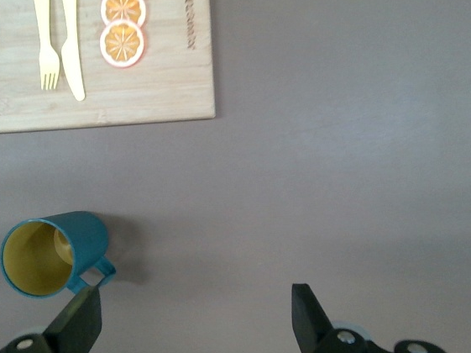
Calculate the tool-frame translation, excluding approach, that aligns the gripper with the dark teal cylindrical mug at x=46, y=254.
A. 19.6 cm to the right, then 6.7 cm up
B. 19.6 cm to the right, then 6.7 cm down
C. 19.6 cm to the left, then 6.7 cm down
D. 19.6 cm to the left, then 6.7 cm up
C.
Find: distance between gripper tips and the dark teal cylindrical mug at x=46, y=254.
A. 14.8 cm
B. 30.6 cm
B.
